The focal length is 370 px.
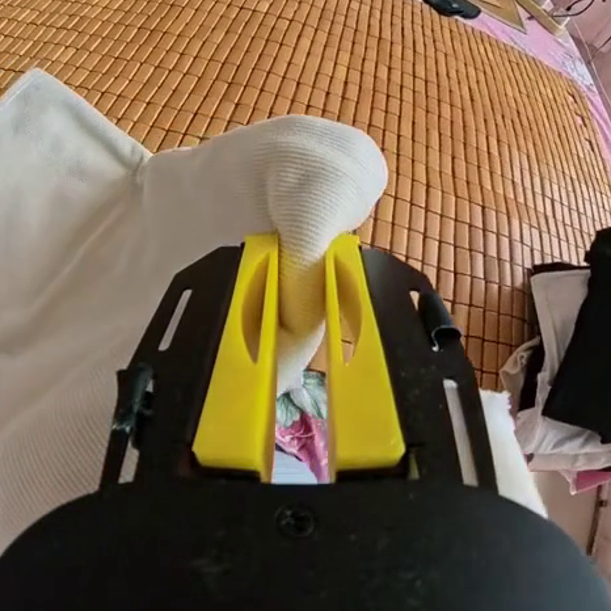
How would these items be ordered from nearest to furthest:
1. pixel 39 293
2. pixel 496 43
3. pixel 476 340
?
pixel 39 293 → pixel 476 340 → pixel 496 43

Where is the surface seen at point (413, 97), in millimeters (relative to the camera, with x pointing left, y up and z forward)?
(-205, 376, 588)

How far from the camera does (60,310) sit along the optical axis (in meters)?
0.36

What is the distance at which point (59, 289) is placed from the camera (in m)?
0.37

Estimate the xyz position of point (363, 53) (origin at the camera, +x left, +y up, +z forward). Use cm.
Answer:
(-11.8, 48.1, 59.2)

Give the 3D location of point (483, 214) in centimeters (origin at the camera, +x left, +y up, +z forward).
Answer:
(-29.6, 14.1, 55.4)

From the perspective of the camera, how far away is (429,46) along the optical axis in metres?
0.65

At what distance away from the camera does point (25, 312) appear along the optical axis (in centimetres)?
35.4

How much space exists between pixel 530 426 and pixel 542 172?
1.660 feet

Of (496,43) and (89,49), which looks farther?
(496,43)

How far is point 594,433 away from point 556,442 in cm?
6.4

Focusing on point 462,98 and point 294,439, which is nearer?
point 294,439

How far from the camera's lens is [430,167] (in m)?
0.55

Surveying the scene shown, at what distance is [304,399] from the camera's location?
1.378 ft

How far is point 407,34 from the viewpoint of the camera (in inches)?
25.40

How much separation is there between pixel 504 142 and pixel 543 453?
56.3cm

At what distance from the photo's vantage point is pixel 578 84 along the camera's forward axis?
80.8 cm

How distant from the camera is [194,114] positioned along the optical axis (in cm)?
48.0

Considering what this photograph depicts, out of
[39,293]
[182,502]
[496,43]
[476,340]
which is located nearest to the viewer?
[182,502]

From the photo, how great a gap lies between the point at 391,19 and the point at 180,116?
0.56 meters

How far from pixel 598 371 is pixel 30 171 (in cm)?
77.3

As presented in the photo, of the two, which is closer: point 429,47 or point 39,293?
point 39,293

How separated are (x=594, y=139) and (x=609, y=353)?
73.1 cm
